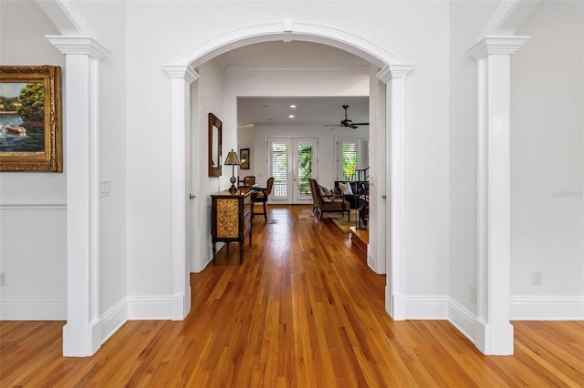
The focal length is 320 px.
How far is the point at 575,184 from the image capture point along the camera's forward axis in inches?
99.8

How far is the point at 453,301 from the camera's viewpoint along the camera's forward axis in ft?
8.37

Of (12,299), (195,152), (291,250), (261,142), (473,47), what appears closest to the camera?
(473,47)

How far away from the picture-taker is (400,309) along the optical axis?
103 inches

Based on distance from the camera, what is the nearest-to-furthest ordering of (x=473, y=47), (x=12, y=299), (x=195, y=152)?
1. (x=473, y=47)
2. (x=12, y=299)
3. (x=195, y=152)

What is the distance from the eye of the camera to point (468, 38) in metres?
2.36

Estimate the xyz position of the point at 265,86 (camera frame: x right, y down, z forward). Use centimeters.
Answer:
(-45, -187, 557)

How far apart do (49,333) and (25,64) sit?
6.86 ft

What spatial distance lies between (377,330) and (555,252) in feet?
5.14

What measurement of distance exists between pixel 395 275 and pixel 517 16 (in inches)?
76.6

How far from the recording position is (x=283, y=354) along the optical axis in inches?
81.5

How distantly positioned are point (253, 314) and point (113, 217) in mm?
1350

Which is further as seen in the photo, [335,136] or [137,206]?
[335,136]

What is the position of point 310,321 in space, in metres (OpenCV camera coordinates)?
(0.15, 1.01, 2.56)

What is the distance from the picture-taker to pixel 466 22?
94.1 inches

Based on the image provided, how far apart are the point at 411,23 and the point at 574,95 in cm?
140

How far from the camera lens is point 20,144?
2.51m

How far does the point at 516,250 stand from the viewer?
2.57 m

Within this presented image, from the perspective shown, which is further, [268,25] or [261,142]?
[261,142]

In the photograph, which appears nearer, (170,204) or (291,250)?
(170,204)

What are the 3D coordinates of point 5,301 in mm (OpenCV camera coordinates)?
(-2306, 862, 2586)

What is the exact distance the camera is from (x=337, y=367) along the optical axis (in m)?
1.92

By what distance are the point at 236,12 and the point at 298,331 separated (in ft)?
8.47
